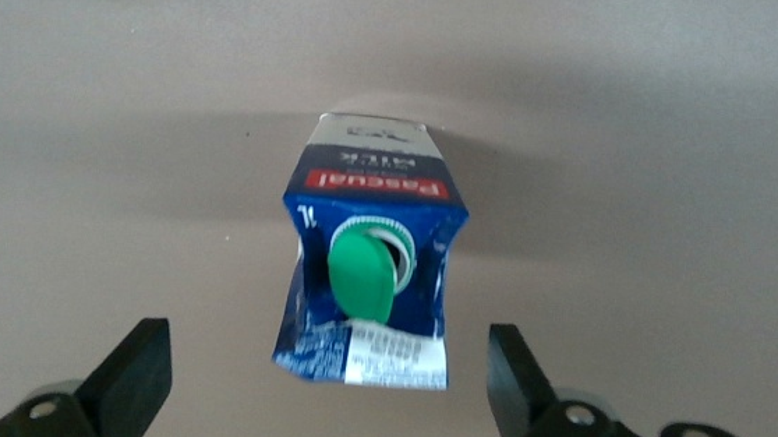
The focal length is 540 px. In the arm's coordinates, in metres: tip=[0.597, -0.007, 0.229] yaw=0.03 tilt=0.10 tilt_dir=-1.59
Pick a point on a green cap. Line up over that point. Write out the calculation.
Green cap: pixel (363, 272)
Where the gripper would land: (335, 309)
Gap right in the image ≈ 0.009 m
Gap up in the image ≈ 0.014 m
Image right, in the arm's axes = (cos(yaw), sin(yaw)) = (cos(0.03), sin(0.03)) = (1.000, 0.030)
Image up, in the arm's axes = (-sin(yaw), cos(yaw)) = (-0.030, 1.000)
Move = gap right · image right + gap up · image up = 0.009 · (1.000, 0.030) + 0.014 · (-0.030, 1.000) = (0.009, 0.014) m
Target = tip + move = (0.597, -0.007) + (0.009, 0.014) = (0.606, 0.007) m
Distance to move = √(0.009² + 0.014²) = 0.017 m
Lined up to begin with (within 0.02 m)? 0.017 < 0.02, so yes
